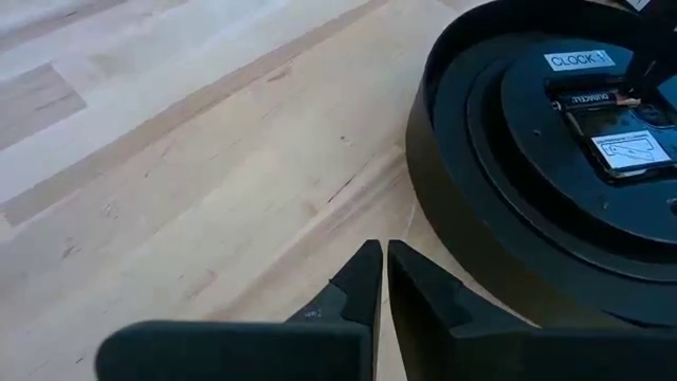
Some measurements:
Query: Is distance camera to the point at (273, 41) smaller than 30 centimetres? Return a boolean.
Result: True
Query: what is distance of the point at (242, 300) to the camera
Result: 15.2 centimetres.
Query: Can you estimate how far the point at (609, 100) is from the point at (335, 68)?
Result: 15.3 centimetres.
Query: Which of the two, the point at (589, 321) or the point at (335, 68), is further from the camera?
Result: The point at (335, 68).
